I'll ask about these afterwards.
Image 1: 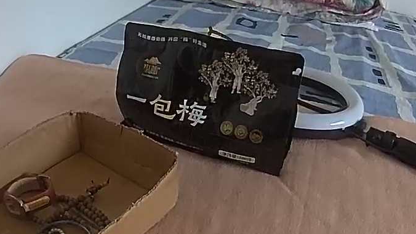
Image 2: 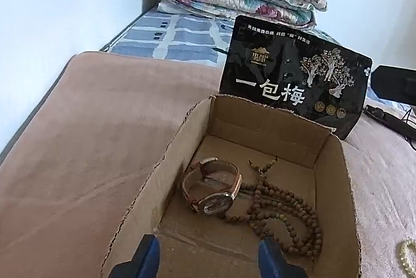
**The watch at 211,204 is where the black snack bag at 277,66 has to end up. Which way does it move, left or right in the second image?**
Left

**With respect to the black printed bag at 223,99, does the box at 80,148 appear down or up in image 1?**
Down

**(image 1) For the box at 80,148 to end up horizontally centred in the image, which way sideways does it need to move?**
Right

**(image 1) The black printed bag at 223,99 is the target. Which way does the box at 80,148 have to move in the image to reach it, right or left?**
Right

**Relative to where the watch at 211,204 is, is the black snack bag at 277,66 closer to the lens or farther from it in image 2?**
Farther

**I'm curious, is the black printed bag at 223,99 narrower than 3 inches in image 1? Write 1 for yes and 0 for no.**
0

